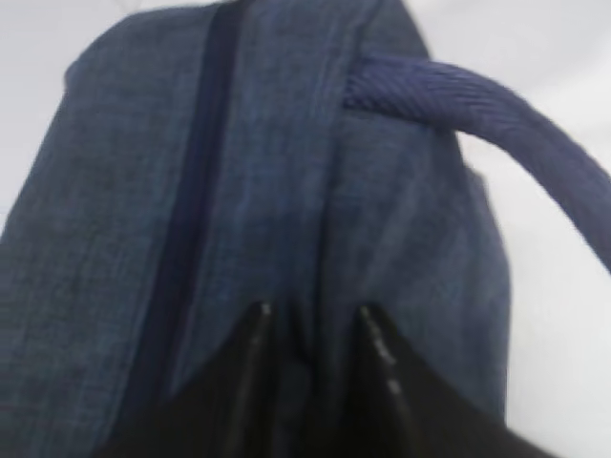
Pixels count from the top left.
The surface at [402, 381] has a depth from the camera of 8 cm.
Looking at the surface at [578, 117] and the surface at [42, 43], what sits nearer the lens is the surface at [578, 117].
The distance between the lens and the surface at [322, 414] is 11 cm.
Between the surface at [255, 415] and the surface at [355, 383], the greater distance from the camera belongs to the surface at [355, 383].
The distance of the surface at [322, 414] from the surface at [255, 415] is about 3 cm.
